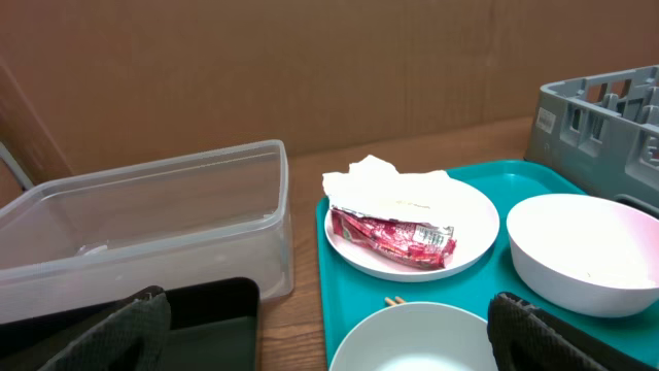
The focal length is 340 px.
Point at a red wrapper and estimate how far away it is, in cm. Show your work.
Location: (417, 245)
Opposite edges: (333, 232), (452, 250)
Size in pixels = sqrt((452 - 333)**2 + (250 - 232)**2) = 120 px
Actual size ~ 12.1 cm
Distance = focal length * actual size / size in pixels = 340 * 12.1 / 120 = 34.3 cm
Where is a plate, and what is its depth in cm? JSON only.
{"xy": [467, 212], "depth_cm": 38.2}
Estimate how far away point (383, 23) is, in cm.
52.7
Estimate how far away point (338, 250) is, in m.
0.337
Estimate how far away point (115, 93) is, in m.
0.558
